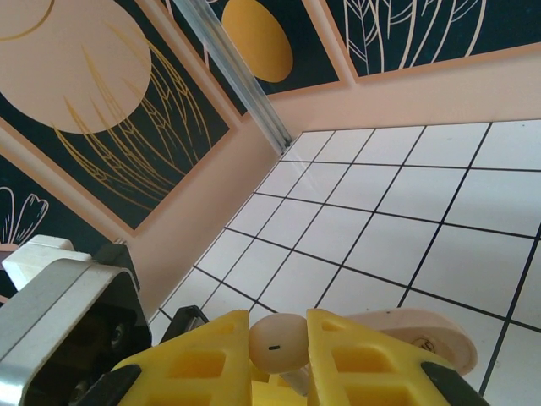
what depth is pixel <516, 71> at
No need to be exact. 43 cm
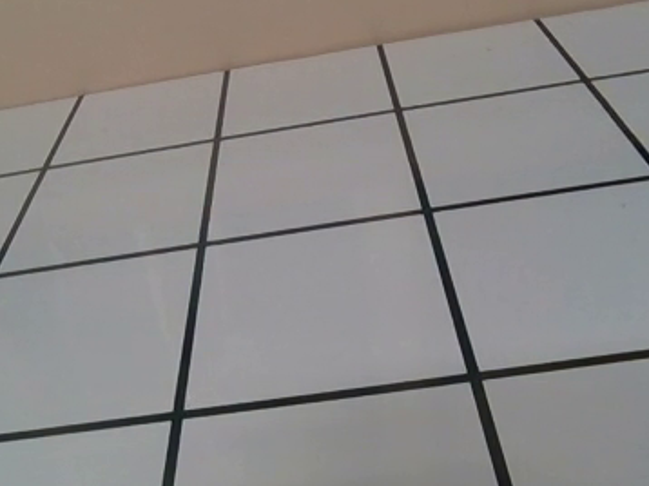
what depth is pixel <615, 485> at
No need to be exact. 19 cm
